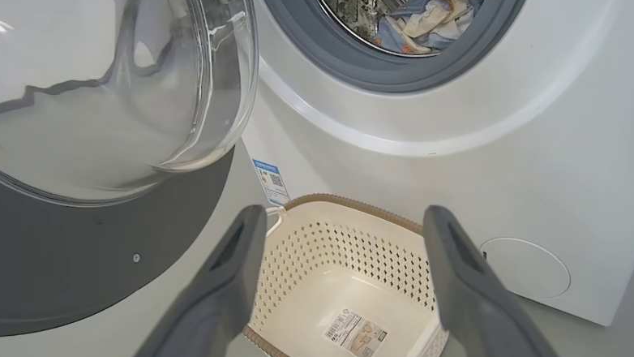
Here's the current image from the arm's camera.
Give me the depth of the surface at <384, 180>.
52.7 centimetres

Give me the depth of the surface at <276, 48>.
51.3 centimetres

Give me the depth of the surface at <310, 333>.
55.8 centimetres

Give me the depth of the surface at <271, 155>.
66.5 centimetres

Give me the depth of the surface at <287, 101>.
54.5 centimetres

